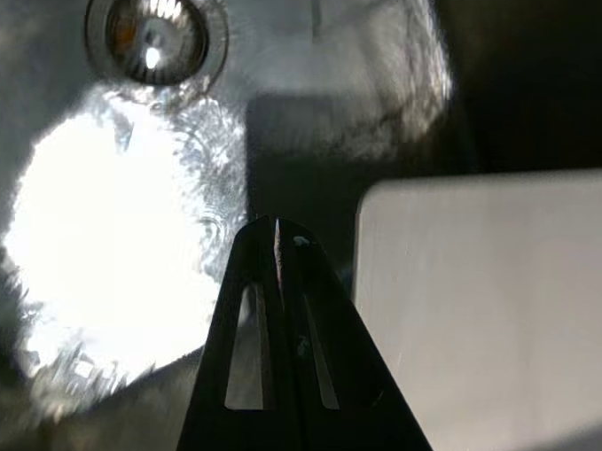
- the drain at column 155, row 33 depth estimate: 452 millimetres.
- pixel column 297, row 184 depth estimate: 516 millimetres.
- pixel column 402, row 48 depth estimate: 530 millimetres.
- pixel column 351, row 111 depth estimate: 523 millimetres.
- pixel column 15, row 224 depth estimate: 434 millimetres.
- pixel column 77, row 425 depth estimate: 474 millimetres.
